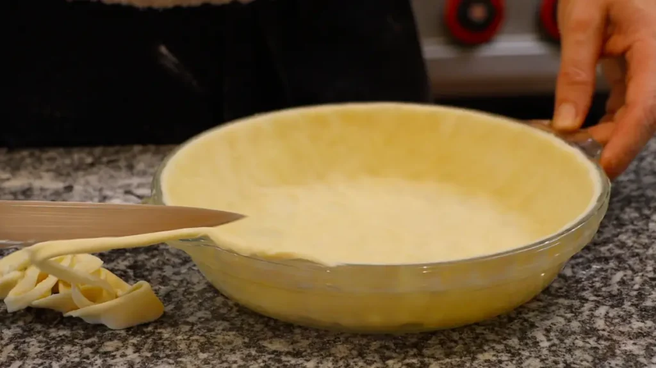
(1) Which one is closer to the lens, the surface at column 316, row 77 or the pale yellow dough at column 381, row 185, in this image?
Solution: pale yellow dough at column 381, row 185
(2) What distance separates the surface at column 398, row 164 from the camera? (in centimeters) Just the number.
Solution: 58.0
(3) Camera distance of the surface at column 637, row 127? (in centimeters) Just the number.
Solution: 52.9
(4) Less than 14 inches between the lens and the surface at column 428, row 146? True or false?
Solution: false
